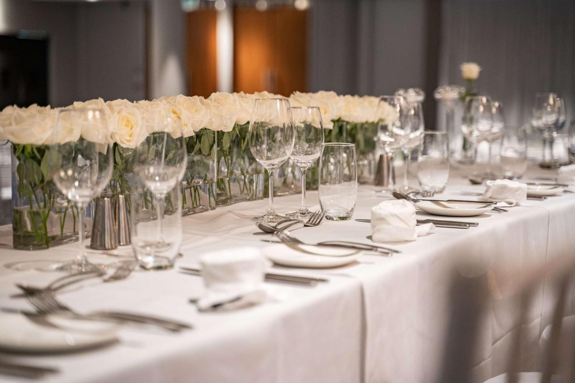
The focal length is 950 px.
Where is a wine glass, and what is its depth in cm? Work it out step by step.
Position in the image: (81, 167)
Edges: (80, 272), (81, 108)
Span in pixels = √((81 − 80)² + (272 − 108)²) = 164 px
Physical span ≈ 22.1 cm
Distance = focal length × physical span ÷ span in pixels = 950 × 22.1 ÷ 164 = 128.0 cm
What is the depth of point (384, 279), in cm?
128.6
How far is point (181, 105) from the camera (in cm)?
170.7
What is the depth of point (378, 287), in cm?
127.9
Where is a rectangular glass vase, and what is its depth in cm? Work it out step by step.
Position in the image: (237, 168)
Edges: (233, 126), (241, 201)
Span in pixels = √((241 − 233)² + (201 − 126)²) = 75 px
Physical span ≈ 15.3 cm
Distance = focal length × physical span ÷ span in pixels = 950 × 15.3 ÷ 75 = 193.8 cm
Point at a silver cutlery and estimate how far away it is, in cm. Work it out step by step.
Position in the image: (57, 307)
Edges: (16, 285), (188, 328)
Span in pixels = √((188 − 16)² + (328 − 285)²) = 177 px
Physical span ≈ 20.8 cm
Distance = focal length × physical span ÷ span in pixels = 950 × 20.8 ÷ 177 = 111.6 cm
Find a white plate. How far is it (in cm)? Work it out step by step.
Position in the image: (308, 257)
Edges: (263, 252), (356, 257)
Span in pixels = √((356 − 263)² + (257 − 252)²) = 93 px
Physical span ≈ 12.9 cm
Distance = focal length × physical span ÷ span in pixels = 950 × 12.9 ÷ 93 = 131.8 cm
